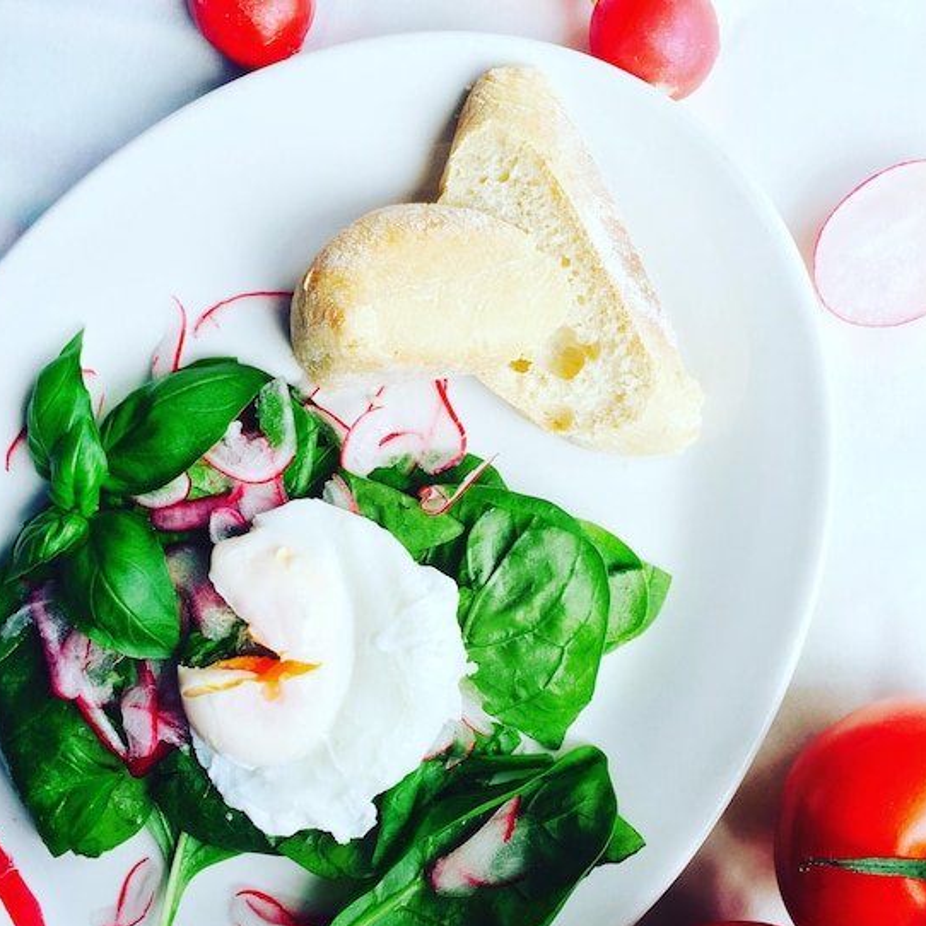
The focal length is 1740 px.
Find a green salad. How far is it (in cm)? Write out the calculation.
Location: (163, 617)
Edges: (35, 515), (639, 848)
Span in the image = √((639 − 35)² + (848 − 515)²) = 690 px
Real span ≈ 17.7 cm
Distance from the camera = focal length × real span ÷ span in the image = 1740 × 17.7 ÷ 690 = 44.6 cm
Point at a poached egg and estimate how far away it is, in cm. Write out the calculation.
Location: (323, 670)
Edges: (289, 834), (354, 513)
Span in the image = √((354 − 289)² + (834 − 513)²) = 328 px
Real span ≈ 8.1 cm
Distance from the camera = focal length × real span ÷ span in the image = 1740 × 8.1 ÷ 328 = 43.0 cm
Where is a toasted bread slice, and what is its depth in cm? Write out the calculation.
Location: (600, 262)
Edges: (491, 70), (644, 453)
Span in the image = √((644 − 491)² + (453 − 70)²) = 412 px
Real span ≈ 10.5 cm
Distance from the camera = focal length × real span ÷ span in the image = 1740 × 10.5 ÷ 412 = 44.3 cm
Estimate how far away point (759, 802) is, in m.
0.475
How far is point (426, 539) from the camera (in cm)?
44.3
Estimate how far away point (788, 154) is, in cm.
47.4
